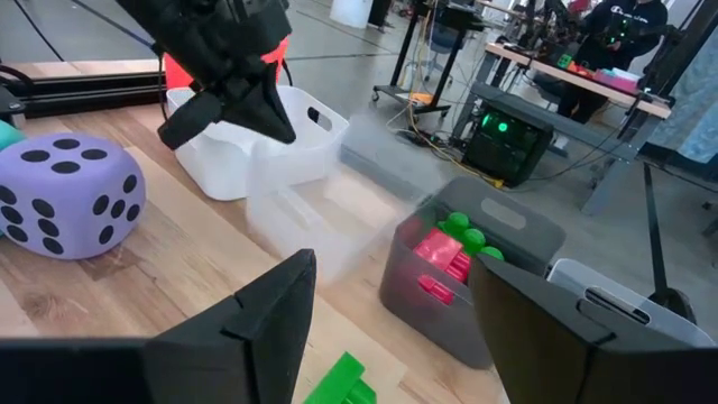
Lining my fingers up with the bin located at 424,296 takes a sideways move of 1.8 inches to the right.
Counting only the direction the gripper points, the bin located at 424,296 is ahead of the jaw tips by 6.8 inches.
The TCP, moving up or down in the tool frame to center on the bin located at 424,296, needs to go 5.2 inches down.
